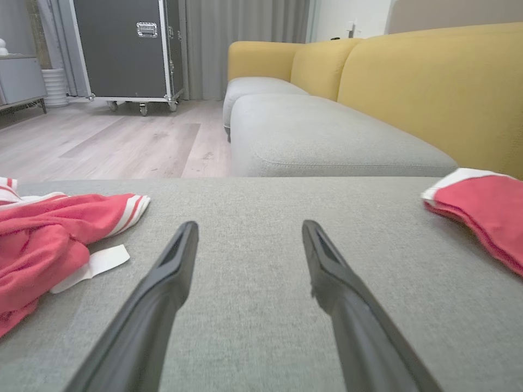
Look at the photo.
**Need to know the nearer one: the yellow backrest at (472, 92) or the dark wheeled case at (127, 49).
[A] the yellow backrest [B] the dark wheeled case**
[A] the yellow backrest

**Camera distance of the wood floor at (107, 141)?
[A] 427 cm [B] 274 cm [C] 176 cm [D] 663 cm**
[C] 176 cm

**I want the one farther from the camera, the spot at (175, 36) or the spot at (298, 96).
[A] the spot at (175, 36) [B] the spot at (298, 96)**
[A] the spot at (175, 36)

